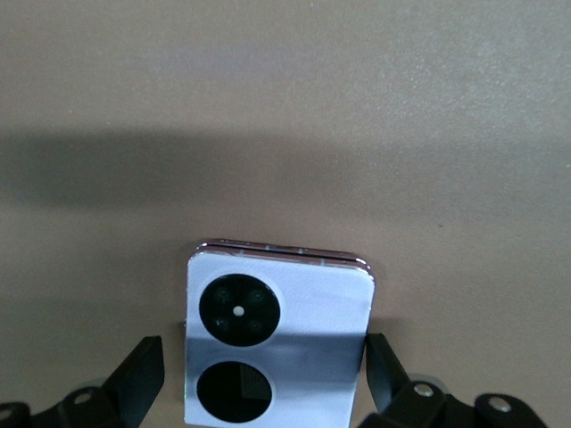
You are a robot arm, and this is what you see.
> how much do we translate the arm in the plane perpendicular to the gripper's axis to target the phone seen at (x=294, y=304)
right 1.3 cm, then up 2.9 cm
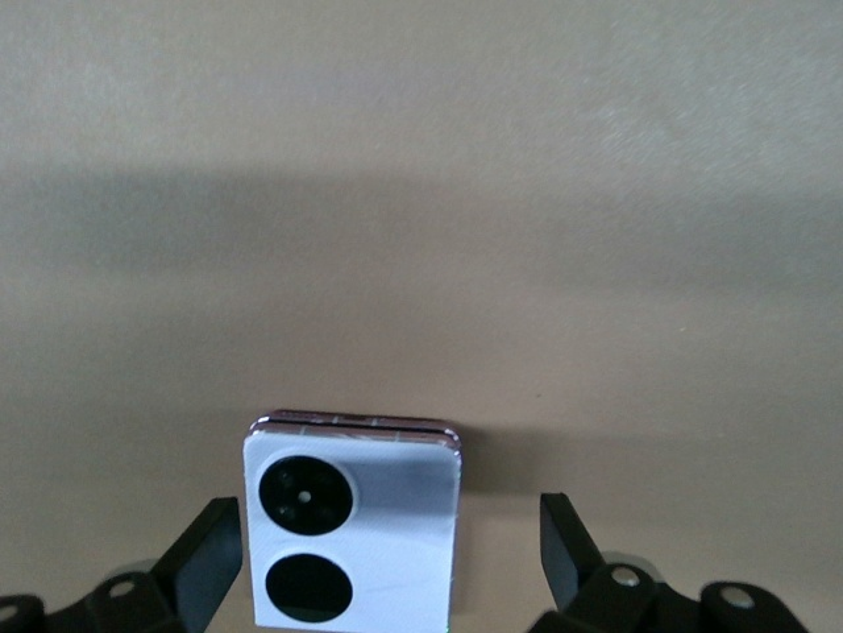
> how much do we translate the arm in the plane perpendicular to the gripper's axis to target the phone seen at (x=353, y=533)
left 1.4 cm, then down 1.5 cm
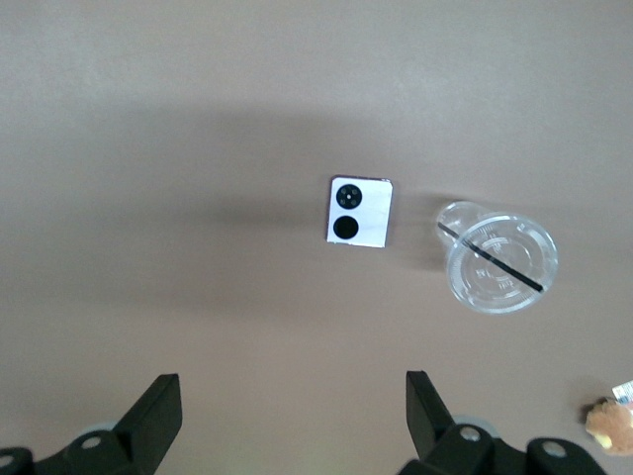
> how much do we translate the arm in the plane perpendicular to the gripper's axis to target the phone
right 6.5 cm, then up 5.6 cm
